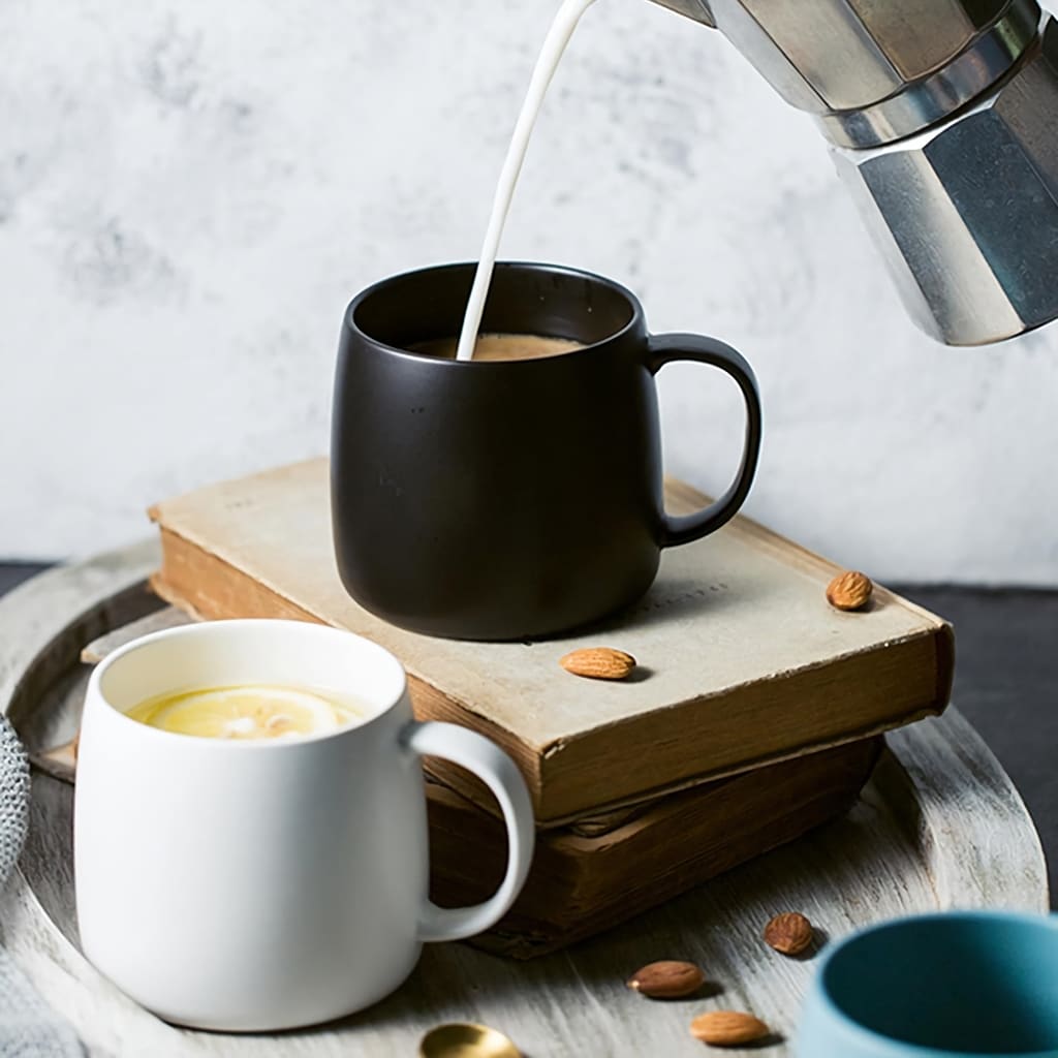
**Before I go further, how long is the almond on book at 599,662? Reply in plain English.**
I'd put the almond on book at 599,662 at 0.8 in.

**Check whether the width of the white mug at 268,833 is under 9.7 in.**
yes

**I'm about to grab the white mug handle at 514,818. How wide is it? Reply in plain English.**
Roughly 1.4 in.

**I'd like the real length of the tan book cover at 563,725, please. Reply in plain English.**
It measures roughly 9.0 in.

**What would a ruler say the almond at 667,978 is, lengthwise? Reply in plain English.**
Somewhere around 0.8 in.

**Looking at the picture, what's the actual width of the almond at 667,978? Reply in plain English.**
Probably around 0.4 in.

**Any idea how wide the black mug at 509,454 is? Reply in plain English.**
Around 5.0 in, I'd say.

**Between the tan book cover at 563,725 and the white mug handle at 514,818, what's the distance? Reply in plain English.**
I'd say 1.8 in.

